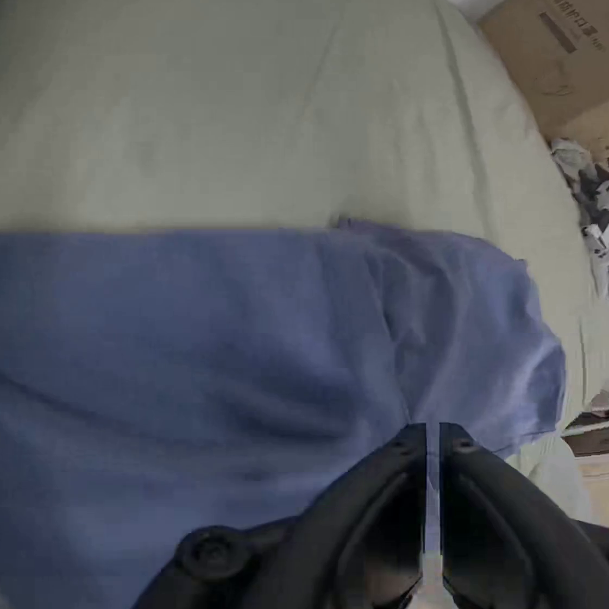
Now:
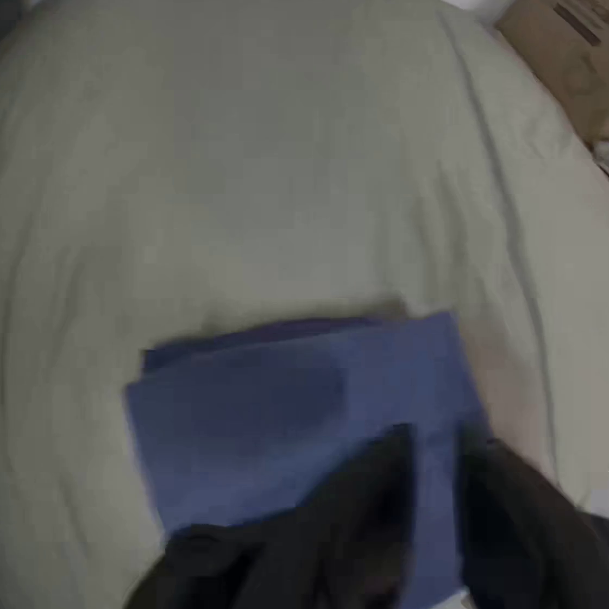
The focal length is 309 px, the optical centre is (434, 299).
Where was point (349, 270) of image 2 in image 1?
[328, 165]
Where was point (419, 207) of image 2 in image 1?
[399, 135]
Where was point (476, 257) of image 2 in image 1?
[448, 193]
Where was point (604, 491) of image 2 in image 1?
[561, 454]
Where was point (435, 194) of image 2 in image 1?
[414, 129]
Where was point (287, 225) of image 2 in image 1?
[272, 110]
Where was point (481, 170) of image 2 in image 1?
[455, 125]
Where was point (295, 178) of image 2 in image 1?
[287, 76]
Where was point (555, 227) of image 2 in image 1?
[516, 194]
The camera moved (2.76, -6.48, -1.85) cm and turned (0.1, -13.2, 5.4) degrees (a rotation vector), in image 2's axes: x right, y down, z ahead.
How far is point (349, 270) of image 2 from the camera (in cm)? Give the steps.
In image 1: (328, 165)
Lens distortion: too large to triangulate
Depth by eye ≈ 22.3 cm
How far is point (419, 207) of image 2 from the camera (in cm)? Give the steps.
In image 1: (399, 135)
Lens distortion: too large to triangulate
Depth by eye ≈ 28.0 cm
